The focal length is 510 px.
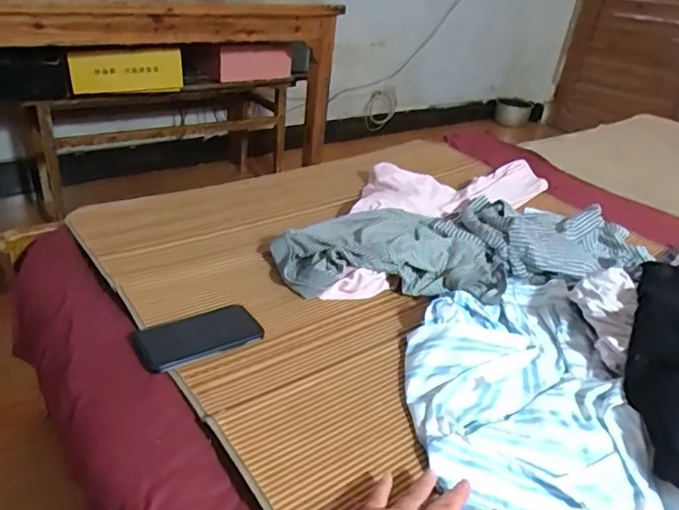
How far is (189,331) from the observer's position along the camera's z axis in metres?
0.67

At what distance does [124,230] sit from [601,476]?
76.7 centimetres

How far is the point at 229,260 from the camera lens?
0.84m

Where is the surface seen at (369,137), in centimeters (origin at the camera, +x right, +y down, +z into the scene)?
(15.4, -63.0, 275.6)

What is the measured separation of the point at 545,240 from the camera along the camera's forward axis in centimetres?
90.6

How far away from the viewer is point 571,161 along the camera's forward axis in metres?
1.56

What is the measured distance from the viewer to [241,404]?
58.3 centimetres

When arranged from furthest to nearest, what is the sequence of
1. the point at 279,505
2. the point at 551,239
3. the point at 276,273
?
the point at 551,239
the point at 276,273
the point at 279,505

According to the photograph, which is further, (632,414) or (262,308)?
(262,308)

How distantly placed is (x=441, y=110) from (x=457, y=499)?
2525 mm

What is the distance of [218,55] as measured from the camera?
150.0 centimetres

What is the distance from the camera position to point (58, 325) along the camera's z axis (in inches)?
25.53

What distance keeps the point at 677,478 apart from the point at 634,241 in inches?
25.43

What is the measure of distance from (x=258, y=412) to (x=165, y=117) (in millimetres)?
1821

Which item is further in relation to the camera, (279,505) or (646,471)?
(646,471)

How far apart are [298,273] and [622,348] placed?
1.505 ft

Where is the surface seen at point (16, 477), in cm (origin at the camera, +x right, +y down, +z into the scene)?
(-61.7, 42.6, 92.7)

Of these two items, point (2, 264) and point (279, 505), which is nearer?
point (279, 505)

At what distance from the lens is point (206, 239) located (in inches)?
34.83

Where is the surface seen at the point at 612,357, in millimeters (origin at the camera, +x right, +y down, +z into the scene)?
(342, 129, 672)

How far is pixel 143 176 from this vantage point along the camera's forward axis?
2.17 m

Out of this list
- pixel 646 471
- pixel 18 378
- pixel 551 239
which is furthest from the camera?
pixel 18 378

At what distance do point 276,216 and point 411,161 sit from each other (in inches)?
17.40
